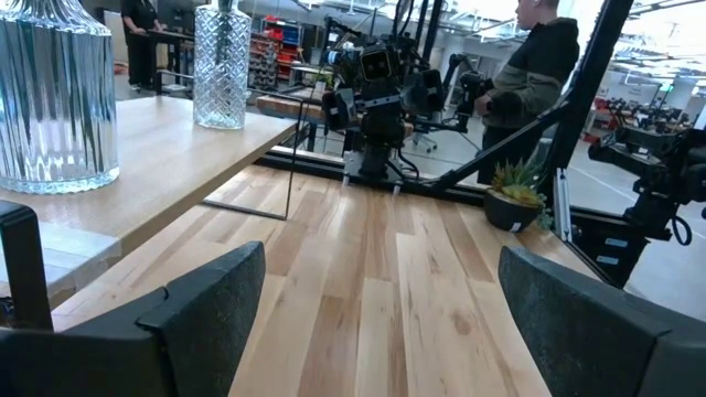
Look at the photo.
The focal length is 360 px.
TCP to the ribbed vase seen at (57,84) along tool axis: 9.1cm
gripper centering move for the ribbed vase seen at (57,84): 16.1cm left; 5.0cm up
